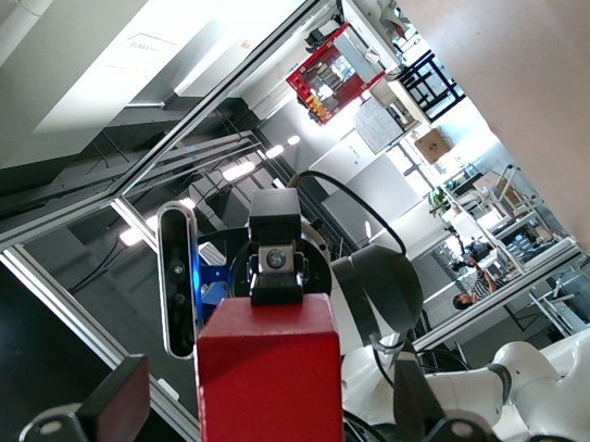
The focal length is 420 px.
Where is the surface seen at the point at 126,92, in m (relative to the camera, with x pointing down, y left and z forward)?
(-1.047, 1.374, 3.431)

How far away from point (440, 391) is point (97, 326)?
85.1 centimetres

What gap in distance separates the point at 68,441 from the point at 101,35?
9.872ft

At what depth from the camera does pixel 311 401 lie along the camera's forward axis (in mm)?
171

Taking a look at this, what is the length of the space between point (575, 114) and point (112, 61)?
9.503 feet

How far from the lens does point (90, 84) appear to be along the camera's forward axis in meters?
2.908

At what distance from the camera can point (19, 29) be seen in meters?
2.469

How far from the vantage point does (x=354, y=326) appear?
445 mm

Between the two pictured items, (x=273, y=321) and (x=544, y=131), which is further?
(x=544, y=131)

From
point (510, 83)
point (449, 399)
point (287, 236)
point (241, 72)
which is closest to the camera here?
point (287, 236)

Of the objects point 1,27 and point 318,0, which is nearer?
point 318,0

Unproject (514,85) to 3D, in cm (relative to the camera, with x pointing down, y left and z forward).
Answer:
(-29.1, -47.0, 88.0)

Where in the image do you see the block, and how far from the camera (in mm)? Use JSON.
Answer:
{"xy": [270, 389], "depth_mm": 171}

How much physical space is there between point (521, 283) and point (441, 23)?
98.6 centimetres

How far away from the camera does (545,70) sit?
0.697 m

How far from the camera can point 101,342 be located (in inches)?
42.61

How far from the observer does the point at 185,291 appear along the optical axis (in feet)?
1.224

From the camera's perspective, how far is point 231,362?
17.1 centimetres
